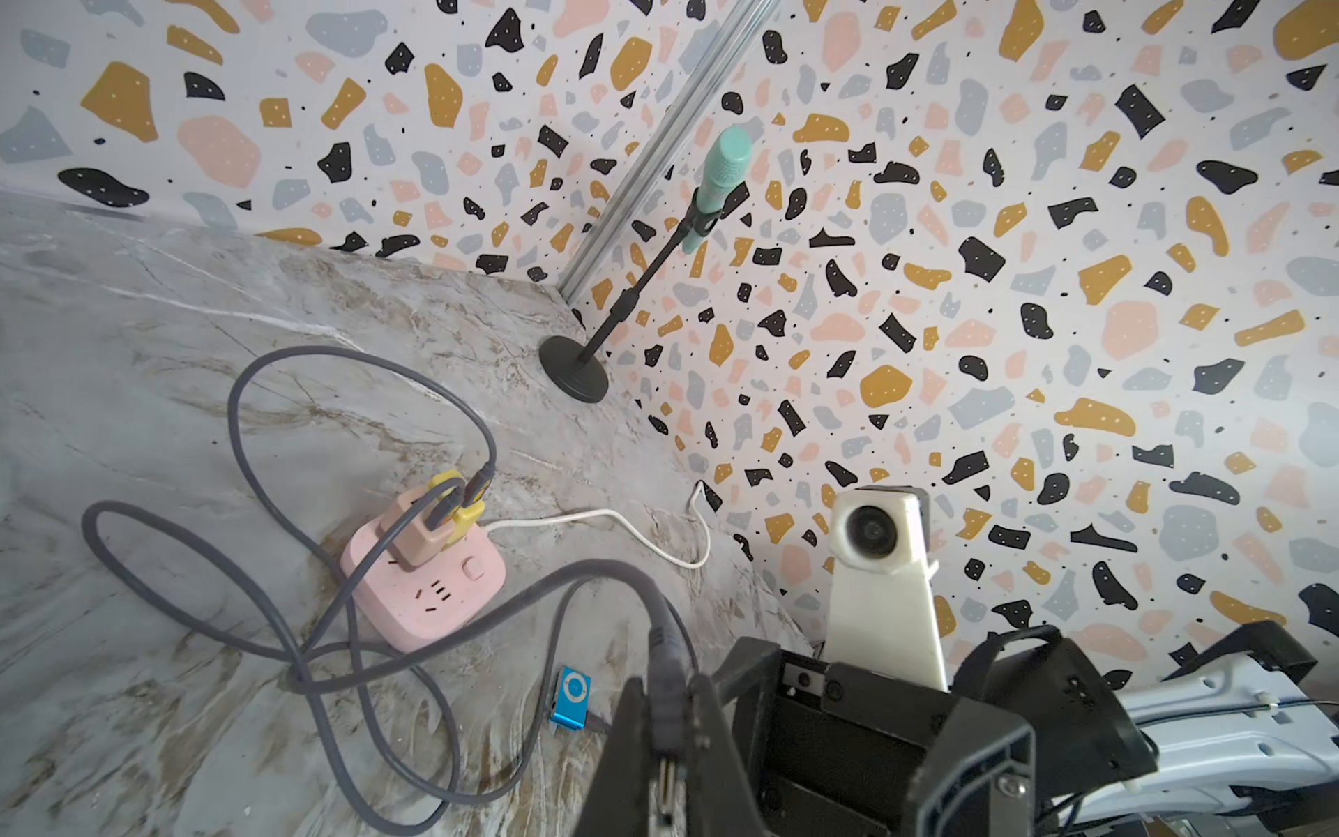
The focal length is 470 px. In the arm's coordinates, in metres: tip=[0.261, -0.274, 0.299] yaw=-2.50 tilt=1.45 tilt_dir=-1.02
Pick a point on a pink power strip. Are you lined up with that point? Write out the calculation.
Pink power strip: at (415, 605)
Spot straight below the gripper: below the picture
Offset right in the picture ~ -0.014 m
Offset up in the picture ~ 0.155 m
Picture right, in the arm's axes = (cos(yaw), sin(yaw)) = (cos(-2.50), sin(-2.50)) = (-0.801, -0.598)
Picture up, in the arm's axes = (-sin(yaw), cos(yaw)) = (0.598, -0.801)
Move = offset right * picture right + offset up * picture up = -0.014 * (-0.801, -0.598) + 0.155 * (0.598, -0.801) = (0.104, -0.116) m
New position = tip + move = (0.261, -0.274) + (0.104, -0.116) = (0.365, -0.390) m
Length of the move = sqrt(0.104**2 + (-0.116)**2) = 0.156 m
Lined up (within 0.02 m)? 0.156 >= 0.02, so no
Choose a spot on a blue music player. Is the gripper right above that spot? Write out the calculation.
Blue music player: at (574, 684)
Spot straight below the gripper: below the picture
Offset right in the picture ~ 0.130 m
Offset up in the picture ~ 0.160 m
Picture right, in the arm's axes = (cos(yaw), sin(yaw)) = (cos(-2.50), sin(-2.50)) = (-0.801, -0.598)
Picture up, in the arm's axes = (-sin(yaw), cos(yaw)) = (0.598, -0.801)
Move = offset right * picture right + offset up * picture up = 0.130 * (-0.801, -0.598) + 0.160 * (0.598, -0.801) = (-0.008, -0.206) m
New position = tip + move = (0.261, -0.274) + (-0.008, -0.206) = (0.253, -0.480) m
Length of the move = sqrt((-0.008)**2 + (-0.206)**2) = 0.206 m
Lined up (within 0.02 m)? 0.206 >= 0.02, so no
